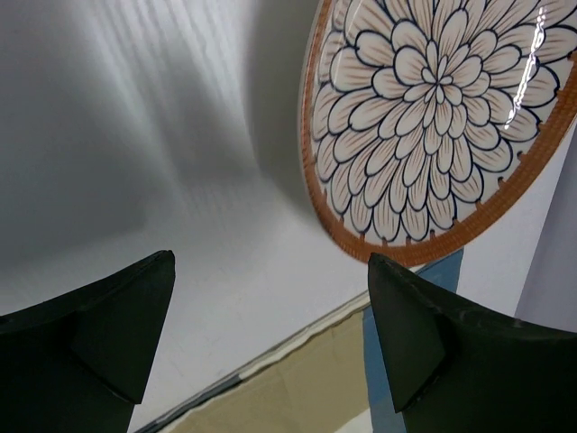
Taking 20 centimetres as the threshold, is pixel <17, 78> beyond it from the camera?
No

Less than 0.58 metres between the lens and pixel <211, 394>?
Yes

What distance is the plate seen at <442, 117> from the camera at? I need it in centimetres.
Roughly 20.9 centimetres from the viewpoint.

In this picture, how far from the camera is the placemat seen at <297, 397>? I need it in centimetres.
The depth is 30.1 centimetres.

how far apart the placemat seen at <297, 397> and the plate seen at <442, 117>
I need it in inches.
It comes to 9.7 inches.

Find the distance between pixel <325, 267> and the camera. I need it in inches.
Looks like 9.4 inches.

